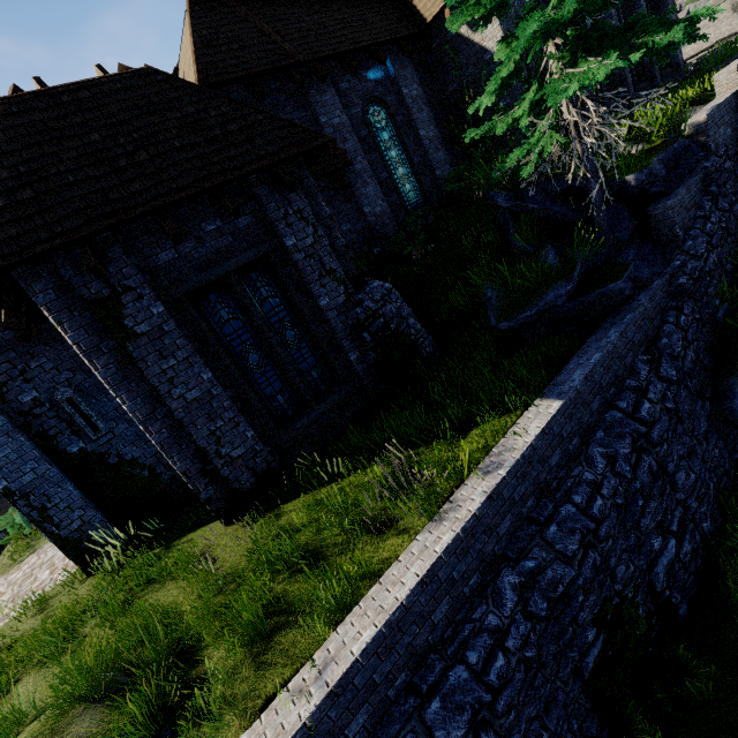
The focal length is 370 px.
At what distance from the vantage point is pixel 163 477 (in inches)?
384

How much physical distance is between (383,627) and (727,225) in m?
12.0

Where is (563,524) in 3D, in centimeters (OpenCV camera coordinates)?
(296, 236, 562)

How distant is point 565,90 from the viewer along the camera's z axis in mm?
6281

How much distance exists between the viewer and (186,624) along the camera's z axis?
5844 millimetres

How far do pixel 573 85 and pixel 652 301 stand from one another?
4578 millimetres

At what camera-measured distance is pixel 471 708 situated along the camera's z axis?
439 centimetres

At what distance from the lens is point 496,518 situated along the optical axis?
5355mm

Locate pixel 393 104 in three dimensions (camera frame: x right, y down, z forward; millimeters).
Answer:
(900, -9609, 13398)

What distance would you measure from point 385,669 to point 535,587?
7.68ft

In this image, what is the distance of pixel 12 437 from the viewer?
26.3 ft

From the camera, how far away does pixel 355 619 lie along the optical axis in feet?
14.9

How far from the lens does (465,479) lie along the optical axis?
18.9ft

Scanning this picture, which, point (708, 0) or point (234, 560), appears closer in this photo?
point (234, 560)

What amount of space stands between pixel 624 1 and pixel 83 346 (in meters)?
24.1

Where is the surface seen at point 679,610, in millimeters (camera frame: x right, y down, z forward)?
(5399, 4197, 6410)

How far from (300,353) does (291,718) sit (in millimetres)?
6312

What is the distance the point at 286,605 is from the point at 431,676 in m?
2.10

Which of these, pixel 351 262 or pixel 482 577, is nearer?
pixel 482 577

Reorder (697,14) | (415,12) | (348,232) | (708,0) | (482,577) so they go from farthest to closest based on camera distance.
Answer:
1. (708,0)
2. (415,12)
3. (348,232)
4. (697,14)
5. (482,577)

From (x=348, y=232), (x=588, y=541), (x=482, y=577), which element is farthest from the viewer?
(x=348, y=232)

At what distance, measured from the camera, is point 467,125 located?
14.5 meters

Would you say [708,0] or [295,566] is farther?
[708,0]
